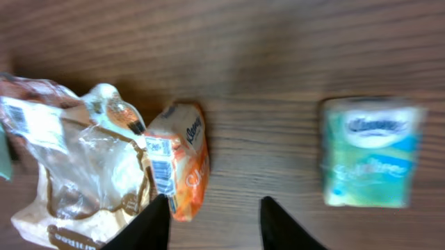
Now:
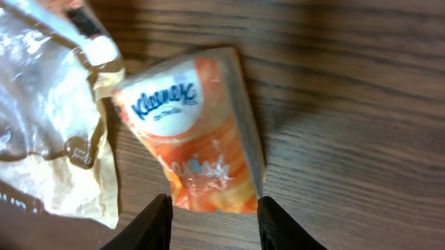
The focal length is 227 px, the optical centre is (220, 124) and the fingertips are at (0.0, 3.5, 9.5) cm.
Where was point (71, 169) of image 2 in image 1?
[125, 217]
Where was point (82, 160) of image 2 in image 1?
[132, 209]
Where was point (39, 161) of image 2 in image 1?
[107, 213]
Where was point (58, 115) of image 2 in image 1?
[118, 181]
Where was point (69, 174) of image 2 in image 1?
[124, 221]
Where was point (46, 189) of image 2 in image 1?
[108, 234]
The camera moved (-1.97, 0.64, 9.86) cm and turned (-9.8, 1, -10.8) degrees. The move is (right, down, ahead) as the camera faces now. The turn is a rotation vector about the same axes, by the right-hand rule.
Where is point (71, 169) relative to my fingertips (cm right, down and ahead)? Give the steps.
Match in image 1: (125, 217)
Lens distortion: small
With the camera's turn undone = (125, 217) rotated by (9.8, -1, 10.8) degrees = (113, 156)
Parallax in x = 113 - 71 = 42 px
Pixels from centre = 113 - 220 = -107 px
Depth = (focal length × move right - pixels from centre × move ahead) / parallax = (227 × (-1.97) - (-107) × 9.86) / 42 = (-447.19 - (-1055.02)) / 42 = 607.83 / 42 = 14.5 cm
Right of the camera = (x - centre x) × depth / focal length = (71 - 220) × 14.5 / 227 = -9.5 cm
Down from the camera = (y - centre y) × depth / focal length = (169 - 124) × 14.5 / 227 = 2.9 cm
From the fingertips = (right, down, depth) - fingertips = (-9.5, 2.9, 14.5) - (0.0, 3.5, 9.5) = (-9.5, -0.6, 5.0) cm
Would the fingertips close on that exact spot? no
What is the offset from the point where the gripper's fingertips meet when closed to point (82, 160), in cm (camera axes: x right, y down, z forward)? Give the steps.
Match in image 1: (132, 209)
Lens distortion: small
With the camera's turn undone = (132, 209) rotated by (9.8, -1, 10.8) degrees = (121, 150)
Parallax in x = 121 - 82 = 39 px
Pixels from centre = 121 - 220 = -99 px
Depth = (focal length × move right - pixels from centre × move ahead) / parallax = (227 × (-1.97) - (-99) × 9.86) / 39 = (-447.19 - (-976.14)) / 39 = 528.95 / 39 = 13.6 cm
Right of the camera = (x - centre x) × depth / focal length = (82 - 220) × 13.6 / 227 = -8.3 cm
Down from the camera = (y - centre y) × depth / focal length = (160 - 124) × 13.6 / 227 = 2.2 cm
From the fingertips = (right, down, depth) - fingertips = (-8.3, 2.2, 13.6) - (0.0, 3.5, 9.5) = (-8.3, -1.3, 4.1) cm
Would the fingertips close on that exact spot? no
